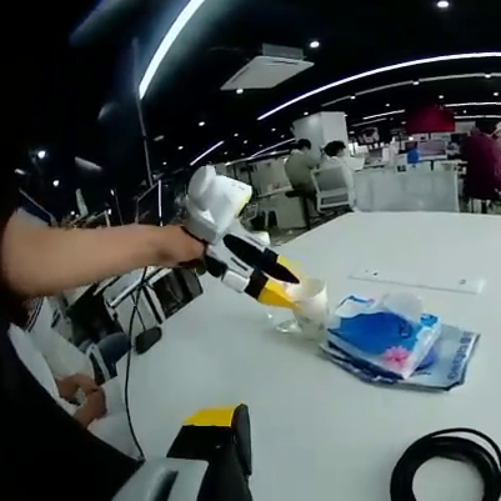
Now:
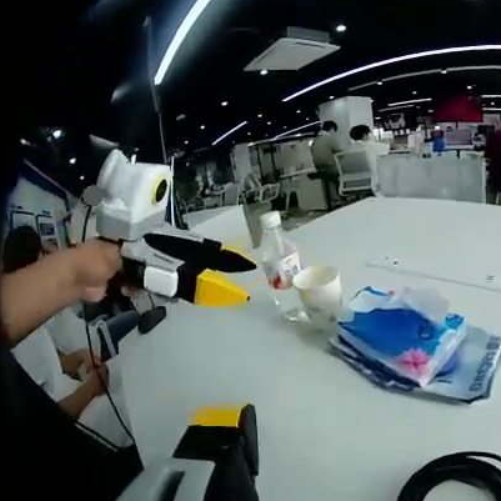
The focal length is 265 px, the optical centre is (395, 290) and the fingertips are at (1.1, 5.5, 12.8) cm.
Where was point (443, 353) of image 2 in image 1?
[421, 349]
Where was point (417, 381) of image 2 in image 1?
[400, 374]
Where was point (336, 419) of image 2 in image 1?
[330, 413]
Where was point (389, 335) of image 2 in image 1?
[372, 336]
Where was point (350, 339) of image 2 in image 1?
[338, 343]
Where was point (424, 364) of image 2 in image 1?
[405, 359]
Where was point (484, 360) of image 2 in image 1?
[458, 352]
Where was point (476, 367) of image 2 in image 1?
[452, 359]
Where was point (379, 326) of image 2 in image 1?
[363, 330]
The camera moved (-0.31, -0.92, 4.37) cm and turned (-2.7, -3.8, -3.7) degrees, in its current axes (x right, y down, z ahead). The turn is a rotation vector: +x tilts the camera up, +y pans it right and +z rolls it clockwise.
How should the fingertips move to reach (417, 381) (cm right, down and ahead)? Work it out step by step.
Same point in image 1: (400, 374)
Lens distortion: small
With the camera's turn undone = (400, 374) rotated by (2.7, 3.8, 3.7) degrees = (412, 361)
Shift in y = 361 - 381 = -20 px
Pixels from centre = 361 - 290 = 71 px
Depth = (focal length * move down - pixels from centre * move ahead) / shift = (265 * (-0.92) - 71 * 4.37) / (-20) = (-243.8 - 310.27) / (-20) = -554.07 / (-20) = 27.7 cm
Right of the camera ≈ 2.4 cm
Down from the camera ≈ 10.0 cm
Offset = (right, down, depth) - fingertips = (2.4, 10.0, 27.7) - (1.1, 5.5, 12.8) = (1.3, 4.5, 14.9) cm
If I closed now, would that point be between the fingertips? no
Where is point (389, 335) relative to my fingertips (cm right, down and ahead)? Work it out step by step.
Same point in image 1: (372, 336)
Lens distortion: small
With the camera's turn undone = (372, 336) rotated by (2.7, 3.8, 3.7) degrees = (387, 322)
Shift in y = 322 - 335 = -13 px
Pixels from centre = 322 - 290 = 32 px
Depth = (focal length * move down - pixels from centre * move ahead) / shift = (265 * (-0.92) - 32 * 4.37) / (-13) = (-243.8 - 139.84) / (-13) = -383.64 / (-13) = 29.5 cm
Right of the camera = (x - centre x) * depth / focal length = (389 - 395) * 29.5 / 265 = -0.7 cm
Down from the camera = (y - centre y) * depth / focal length = (335 - 290) * 29.5 / 265 = 5.0 cm
Offset = (right, down, depth) - fingertips = (-0.7, 5.0, 29.5) - (1.1, 5.5, 12.8) = (-1.8, -0.5, 16.7) cm
If I closed now, would that point be between the fingertips? no
